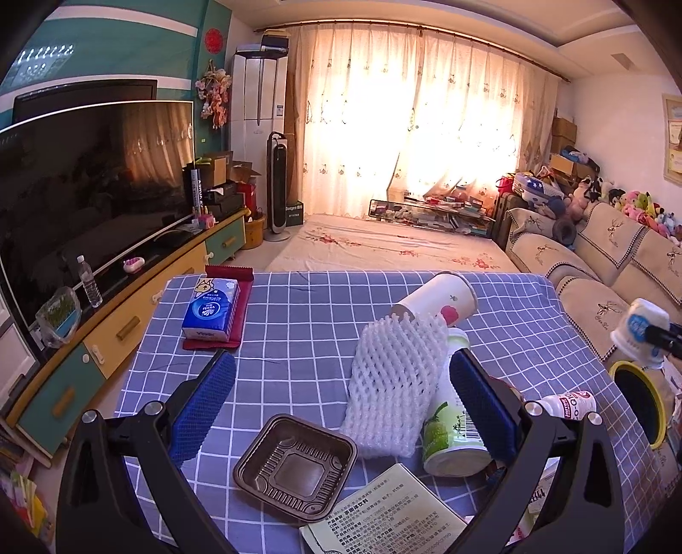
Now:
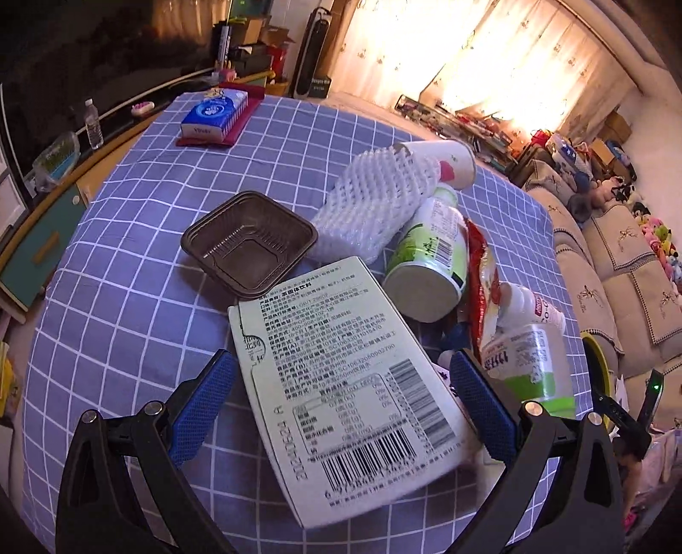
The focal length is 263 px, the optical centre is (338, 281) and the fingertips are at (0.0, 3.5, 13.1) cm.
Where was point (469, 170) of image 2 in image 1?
[469, 301]
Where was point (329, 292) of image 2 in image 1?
[385, 504]
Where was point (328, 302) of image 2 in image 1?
[387, 513]
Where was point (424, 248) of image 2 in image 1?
[455, 431]
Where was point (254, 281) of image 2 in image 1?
[309, 489]
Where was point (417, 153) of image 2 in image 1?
[420, 311]
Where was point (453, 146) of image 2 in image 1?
[449, 283]
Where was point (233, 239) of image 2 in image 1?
[276, 457]
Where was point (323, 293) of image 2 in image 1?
[381, 506]
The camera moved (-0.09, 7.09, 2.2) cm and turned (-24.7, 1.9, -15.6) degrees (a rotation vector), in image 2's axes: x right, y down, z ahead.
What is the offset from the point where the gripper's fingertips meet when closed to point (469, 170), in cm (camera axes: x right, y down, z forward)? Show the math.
Match in image 1: (469, 301)
Lens distortion: too large to triangulate
Depth by eye ≈ 25.2 cm
Right of the camera ≈ 14.8 cm
Down from the camera ≈ -12.5 cm
Offset = (right, down, depth) - fingertips = (14.8, -12.5, 25.2) - (0.0, 3.5, 13.1) = (14.8, -16.0, 12.1) cm
Between the fingers? no
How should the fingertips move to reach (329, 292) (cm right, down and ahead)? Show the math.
Match in image 1: (385, 504)
Lens distortion: too large to triangulate
Depth by eye ≈ 14.0 cm
Right of the camera = (x - centre x) * depth / focal length = (329 - 338) * 14.0 / 263 = -0.5 cm
Down from the camera = (y - centre y) * depth / focal length = (292 - 281) * 14.0 / 263 = 0.6 cm
Offset = (right, down, depth) - fingertips = (-0.5, 0.6, 14.0) - (0.0, 3.5, 13.1) = (-0.5, -2.9, 0.9) cm
Between the fingers? no
